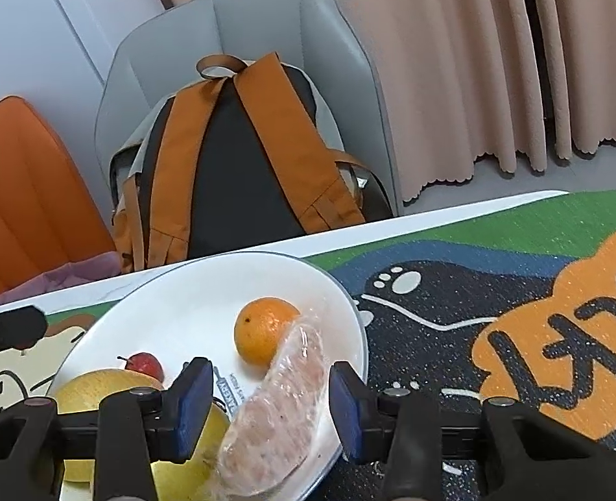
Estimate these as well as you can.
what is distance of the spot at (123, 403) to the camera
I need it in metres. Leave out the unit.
0.090

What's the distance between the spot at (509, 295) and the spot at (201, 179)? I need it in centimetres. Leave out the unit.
44.0

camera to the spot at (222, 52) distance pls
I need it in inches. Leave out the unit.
27.9

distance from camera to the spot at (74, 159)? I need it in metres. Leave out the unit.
0.986

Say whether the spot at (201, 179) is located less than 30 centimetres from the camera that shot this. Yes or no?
No

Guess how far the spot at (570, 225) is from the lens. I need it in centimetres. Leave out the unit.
29.4

